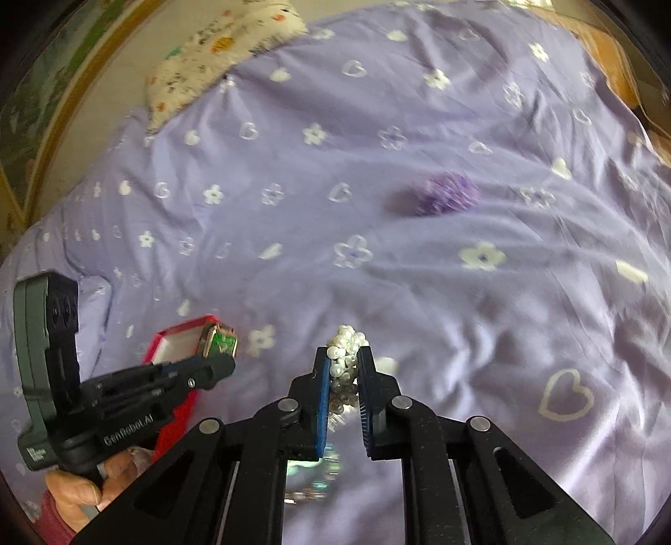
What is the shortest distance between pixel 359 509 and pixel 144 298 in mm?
682

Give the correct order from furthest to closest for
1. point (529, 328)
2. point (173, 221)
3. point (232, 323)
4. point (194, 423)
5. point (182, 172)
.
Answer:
1. point (173, 221)
2. point (182, 172)
3. point (232, 323)
4. point (194, 423)
5. point (529, 328)

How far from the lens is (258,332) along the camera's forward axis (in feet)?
0.937

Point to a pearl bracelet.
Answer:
[346, 348]

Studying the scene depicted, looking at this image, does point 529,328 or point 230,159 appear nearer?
point 529,328

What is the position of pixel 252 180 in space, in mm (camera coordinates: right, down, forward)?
(-177, -217, 466)

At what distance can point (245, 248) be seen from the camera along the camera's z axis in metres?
0.421

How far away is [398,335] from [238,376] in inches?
6.94

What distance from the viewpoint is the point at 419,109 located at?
0.336 meters

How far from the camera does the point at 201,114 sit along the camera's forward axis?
41.3 centimetres

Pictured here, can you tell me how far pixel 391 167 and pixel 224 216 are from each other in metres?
0.347

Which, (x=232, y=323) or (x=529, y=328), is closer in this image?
(x=529, y=328)

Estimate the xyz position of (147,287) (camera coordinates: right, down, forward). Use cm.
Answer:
(-51.1, -0.2, 54.3)

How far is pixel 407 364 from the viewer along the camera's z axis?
0.601 ft

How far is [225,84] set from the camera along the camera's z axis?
0.395 meters

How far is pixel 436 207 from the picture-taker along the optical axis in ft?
0.881

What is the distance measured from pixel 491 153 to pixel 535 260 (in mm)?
250

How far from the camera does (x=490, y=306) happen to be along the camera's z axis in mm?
173
